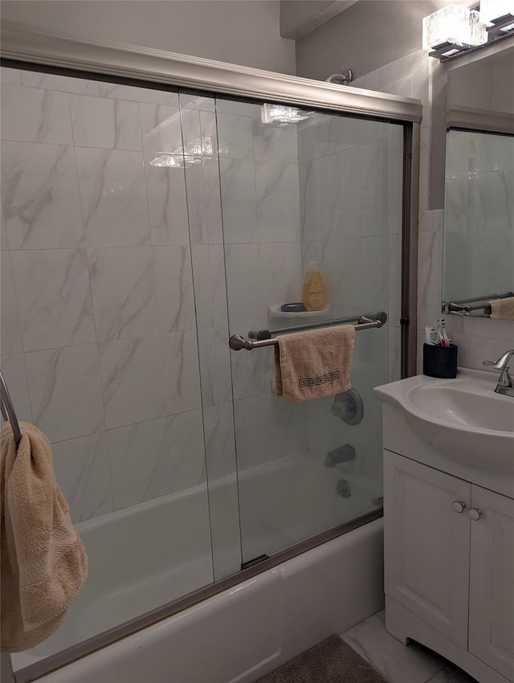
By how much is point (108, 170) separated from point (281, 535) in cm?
151

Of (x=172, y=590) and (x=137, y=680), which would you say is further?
(x=172, y=590)

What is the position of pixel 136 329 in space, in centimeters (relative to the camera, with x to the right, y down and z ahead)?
(-51, -5, 200)

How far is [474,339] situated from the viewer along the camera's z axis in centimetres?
167

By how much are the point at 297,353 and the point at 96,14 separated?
1.43 meters

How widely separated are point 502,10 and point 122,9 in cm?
130

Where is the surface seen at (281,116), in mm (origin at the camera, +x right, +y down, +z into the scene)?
(76, -703, 1488)

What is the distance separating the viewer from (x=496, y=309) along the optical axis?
1591 millimetres

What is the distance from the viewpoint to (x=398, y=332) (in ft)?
6.23

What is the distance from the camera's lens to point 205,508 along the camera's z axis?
7.07ft

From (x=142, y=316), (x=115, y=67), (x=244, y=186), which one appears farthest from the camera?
(x=142, y=316)

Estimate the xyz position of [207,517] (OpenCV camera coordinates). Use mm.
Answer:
(-222, 793, 2145)

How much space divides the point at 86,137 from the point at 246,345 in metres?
1.04

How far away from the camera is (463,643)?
55.6 inches

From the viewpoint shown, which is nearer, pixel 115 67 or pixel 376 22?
pixel 115 67

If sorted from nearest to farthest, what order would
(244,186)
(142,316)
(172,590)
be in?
(244,186) → (172,590) → (142,316)

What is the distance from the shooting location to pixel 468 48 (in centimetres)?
155

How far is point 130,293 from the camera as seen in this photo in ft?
6.44

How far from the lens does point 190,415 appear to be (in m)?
2.17

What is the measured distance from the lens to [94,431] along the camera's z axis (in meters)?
1.97

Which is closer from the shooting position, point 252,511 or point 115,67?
point 115,67

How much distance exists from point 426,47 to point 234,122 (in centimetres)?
75

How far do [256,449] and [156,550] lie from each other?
0.77m
